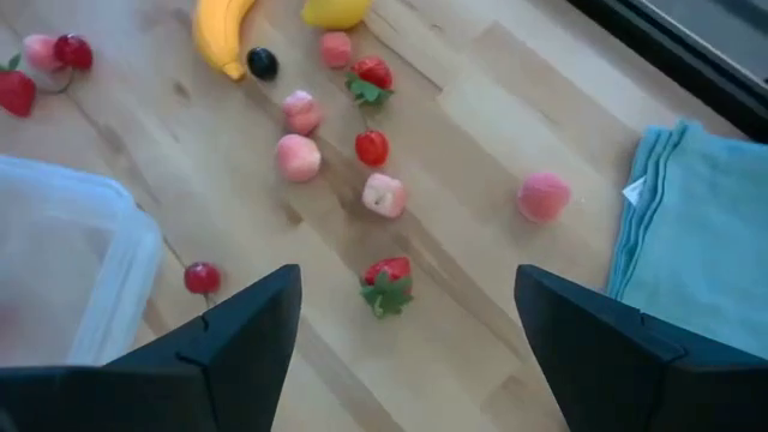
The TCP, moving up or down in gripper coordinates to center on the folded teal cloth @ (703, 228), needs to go 43 millimetres down.
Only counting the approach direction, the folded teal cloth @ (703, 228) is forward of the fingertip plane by 141 millimetres.
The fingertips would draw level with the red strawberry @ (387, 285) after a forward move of 116 millimetres.
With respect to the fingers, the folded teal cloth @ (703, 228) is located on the right.
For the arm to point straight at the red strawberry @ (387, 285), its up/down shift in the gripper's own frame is 71 millimetres down.
